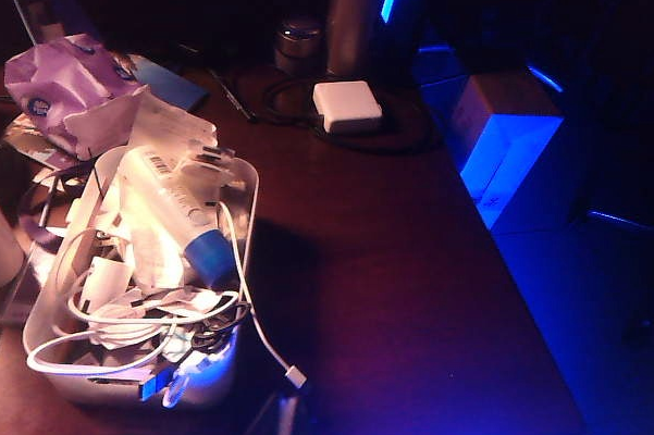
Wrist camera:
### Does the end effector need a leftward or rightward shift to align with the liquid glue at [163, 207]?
Should be left.

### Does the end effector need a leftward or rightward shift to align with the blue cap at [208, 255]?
Should be left.

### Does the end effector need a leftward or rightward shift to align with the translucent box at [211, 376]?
Should be left.

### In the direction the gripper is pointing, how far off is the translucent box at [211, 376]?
19.9 centimetres or so.

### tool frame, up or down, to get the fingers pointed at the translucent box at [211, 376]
You'd move down.

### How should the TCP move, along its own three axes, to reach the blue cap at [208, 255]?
It's 10.4 centimetres left, 16.6 centimetres down and 29.1 centimetres forward.

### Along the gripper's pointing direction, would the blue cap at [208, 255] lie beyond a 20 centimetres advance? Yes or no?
Yes.

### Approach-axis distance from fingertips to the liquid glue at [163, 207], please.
32.3 centimetres in the pointing direction.

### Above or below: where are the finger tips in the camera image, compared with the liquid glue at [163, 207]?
The finger tips appear below the liquid glue at [163, 207] in the camera image.

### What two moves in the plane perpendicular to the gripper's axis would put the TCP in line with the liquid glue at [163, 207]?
Move 14.7 centimetres left and 13.6 centimetres down.

